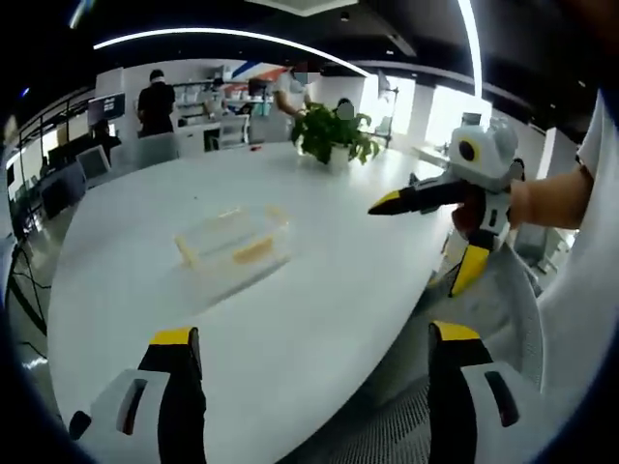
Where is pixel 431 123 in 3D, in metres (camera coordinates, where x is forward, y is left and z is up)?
(4.074, -2.981, 2.786)

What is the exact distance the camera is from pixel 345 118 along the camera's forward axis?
73.8 cm

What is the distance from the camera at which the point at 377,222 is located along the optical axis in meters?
0.526

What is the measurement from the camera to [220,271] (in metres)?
0.268

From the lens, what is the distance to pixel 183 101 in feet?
10.241

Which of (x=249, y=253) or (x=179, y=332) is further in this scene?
(x=249, y=253)

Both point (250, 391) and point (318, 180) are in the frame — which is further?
point (318, 180)

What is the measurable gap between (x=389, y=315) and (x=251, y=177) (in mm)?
627

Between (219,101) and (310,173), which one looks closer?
(310,173)

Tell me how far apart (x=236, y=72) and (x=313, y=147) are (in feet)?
17.291

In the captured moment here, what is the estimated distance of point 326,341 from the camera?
243mm

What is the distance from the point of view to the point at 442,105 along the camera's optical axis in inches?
145.70

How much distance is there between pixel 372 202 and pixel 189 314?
22.80 inches

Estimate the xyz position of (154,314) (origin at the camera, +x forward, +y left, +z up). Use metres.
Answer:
(0.218, 0.240, -0.123)

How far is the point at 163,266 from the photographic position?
11.84 inches

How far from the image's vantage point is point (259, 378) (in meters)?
0.188

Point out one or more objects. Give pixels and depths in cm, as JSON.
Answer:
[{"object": "white tabletop", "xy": [319, 319], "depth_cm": 27.2}, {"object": "container", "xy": [232, 242], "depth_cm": 39.1}]

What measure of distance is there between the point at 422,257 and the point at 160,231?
0.609m
